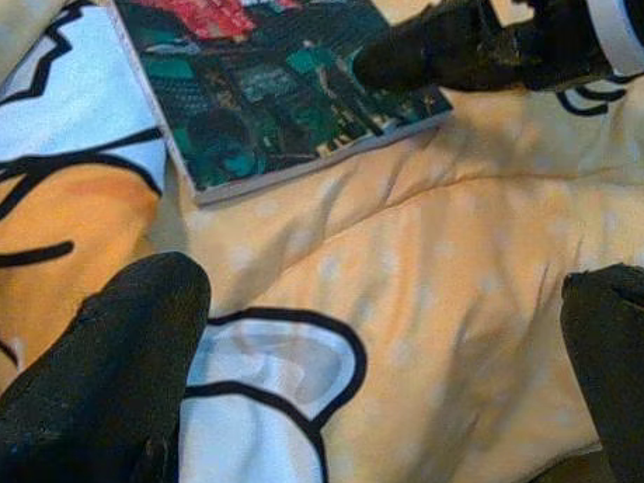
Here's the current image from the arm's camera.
In terms of depth, which comes first from the camera: the book at 261,37 or pixel 187,201?
1. the book at 261,37 2. pixel 187,201
2
Is the distance from the camera to pixel 571,444 smaller than the distance from the camera to pixel 378,267?
1. Yes 2. No
2
What is the direct line distance between the book at 261,37 and pixel 571,444?
1. 6.0 inches 2. 10.9 inches
2
Estimate the camera's range to pixel 633,188.
1. 1.6 inches 2. 11.5 inches 3. 3.1 inches 4. 5.9 inches
2
Checking: how far is pixel 636,216 from my camera right now?
1. 5.6 inches 2. 46.7 inches 3. 23.0 inches 4. 11.3 inches
4
